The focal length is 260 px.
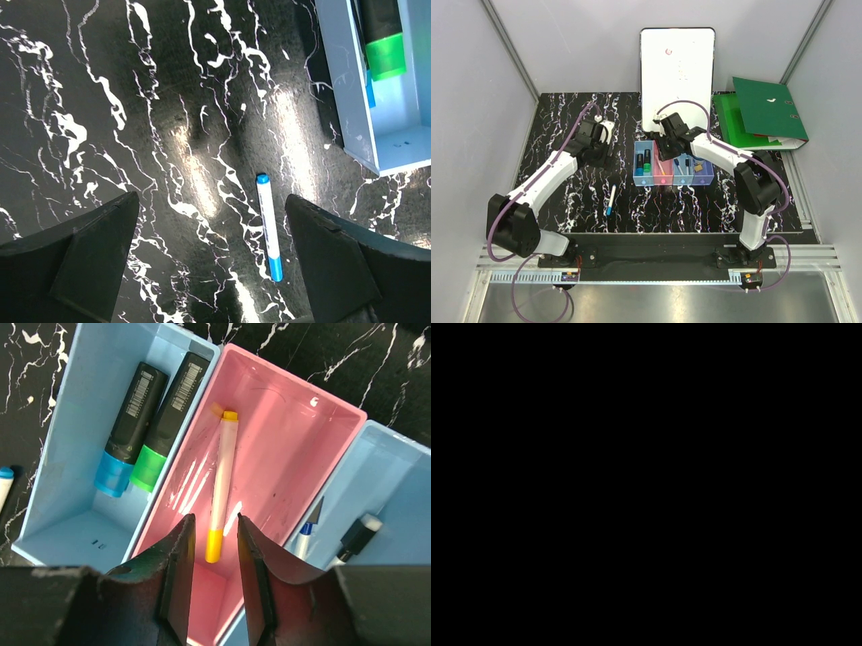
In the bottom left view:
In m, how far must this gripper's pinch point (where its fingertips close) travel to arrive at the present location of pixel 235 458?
0.07

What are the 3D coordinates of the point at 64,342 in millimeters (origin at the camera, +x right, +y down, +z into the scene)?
(-122, -115, 206)

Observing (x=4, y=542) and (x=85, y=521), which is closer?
(x=85, y=521)

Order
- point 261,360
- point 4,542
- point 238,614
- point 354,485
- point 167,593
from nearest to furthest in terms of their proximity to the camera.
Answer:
point 167,593 → point 261,360 → point 238,614 → point 354,485 → point 4,542

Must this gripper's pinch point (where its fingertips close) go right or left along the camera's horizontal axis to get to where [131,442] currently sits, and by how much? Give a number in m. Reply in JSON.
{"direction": "left", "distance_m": 0.064}

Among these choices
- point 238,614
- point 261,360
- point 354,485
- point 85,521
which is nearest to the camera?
point 261,360

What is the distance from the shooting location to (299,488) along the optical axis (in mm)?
162

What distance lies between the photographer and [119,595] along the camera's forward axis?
0.04 metres

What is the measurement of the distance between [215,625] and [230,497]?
0.10m

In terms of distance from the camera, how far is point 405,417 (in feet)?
0.60

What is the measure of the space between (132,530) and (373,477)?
20.1 cm

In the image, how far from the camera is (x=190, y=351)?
18.1cm

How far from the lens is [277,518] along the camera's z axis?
6.92 inches

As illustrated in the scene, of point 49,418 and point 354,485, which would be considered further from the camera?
point 49,418

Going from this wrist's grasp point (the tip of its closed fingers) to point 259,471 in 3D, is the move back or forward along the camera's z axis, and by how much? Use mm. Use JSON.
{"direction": "forward", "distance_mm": 56}

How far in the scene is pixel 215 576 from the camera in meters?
0.23

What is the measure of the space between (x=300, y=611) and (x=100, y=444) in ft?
0.65

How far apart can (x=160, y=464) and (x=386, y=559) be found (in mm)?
168

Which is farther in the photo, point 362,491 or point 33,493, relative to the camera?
point 362,491

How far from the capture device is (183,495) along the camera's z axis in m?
0.22

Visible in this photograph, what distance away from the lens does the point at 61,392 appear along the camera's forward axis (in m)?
0.14

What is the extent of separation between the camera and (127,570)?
76 mm

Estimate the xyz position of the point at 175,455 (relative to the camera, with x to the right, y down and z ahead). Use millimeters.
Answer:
(-23, -17, 141)

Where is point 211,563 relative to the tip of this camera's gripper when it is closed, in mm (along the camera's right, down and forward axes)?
(-4, 48, 82)

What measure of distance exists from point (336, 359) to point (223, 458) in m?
0.10

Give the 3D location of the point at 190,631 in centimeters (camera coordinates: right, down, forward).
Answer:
(-1.8, 9.4, 17.1)

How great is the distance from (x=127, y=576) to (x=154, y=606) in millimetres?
12
